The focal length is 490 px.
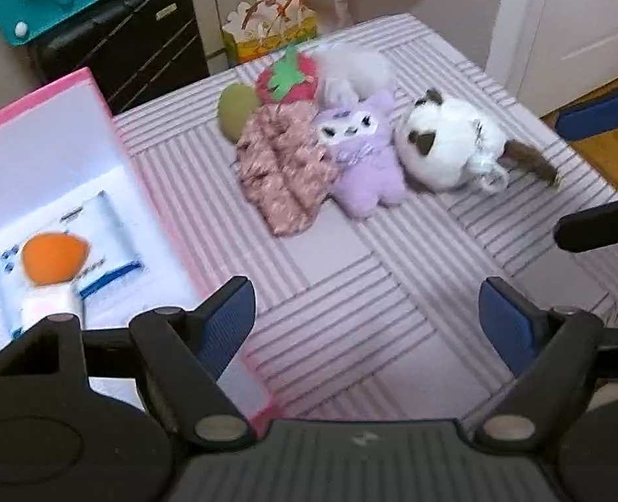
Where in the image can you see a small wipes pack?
(51,308)

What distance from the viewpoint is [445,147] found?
1.080 feet

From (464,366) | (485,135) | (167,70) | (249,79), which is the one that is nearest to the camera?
(464,366)

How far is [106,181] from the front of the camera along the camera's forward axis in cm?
39.3

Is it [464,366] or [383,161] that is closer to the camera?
[464,366]

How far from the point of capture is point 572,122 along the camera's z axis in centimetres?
19.2

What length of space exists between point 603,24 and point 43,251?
1.325 metres

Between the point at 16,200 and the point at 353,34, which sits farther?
the point at 353,34

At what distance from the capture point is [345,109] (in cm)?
38.6

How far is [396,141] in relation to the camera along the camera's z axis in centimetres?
35.7

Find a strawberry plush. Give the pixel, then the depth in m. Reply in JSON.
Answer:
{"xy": [287, 81], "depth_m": 0.400}

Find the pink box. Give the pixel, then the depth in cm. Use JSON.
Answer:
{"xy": [8, 160], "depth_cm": 32.9}

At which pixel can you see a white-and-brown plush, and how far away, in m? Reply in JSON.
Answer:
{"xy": [452, 144], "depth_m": 0.328}

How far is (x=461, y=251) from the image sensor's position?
348 mm

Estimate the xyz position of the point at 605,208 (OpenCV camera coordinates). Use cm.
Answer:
(10.4, -1.2, 15.0)

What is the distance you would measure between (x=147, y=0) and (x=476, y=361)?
0.843m

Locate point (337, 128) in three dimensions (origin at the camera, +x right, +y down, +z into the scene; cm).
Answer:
(2.1, -9.4, 36.9)

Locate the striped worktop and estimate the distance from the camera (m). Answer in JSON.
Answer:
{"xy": [389, 292], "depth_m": 0.336}

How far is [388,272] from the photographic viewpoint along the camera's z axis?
34.4 centimetres

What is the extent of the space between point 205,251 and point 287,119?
11.3 centimetres

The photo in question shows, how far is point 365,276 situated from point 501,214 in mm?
120

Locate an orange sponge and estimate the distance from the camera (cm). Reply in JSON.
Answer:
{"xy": [52, 257], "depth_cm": 31.0}

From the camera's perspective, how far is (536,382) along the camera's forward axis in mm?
72
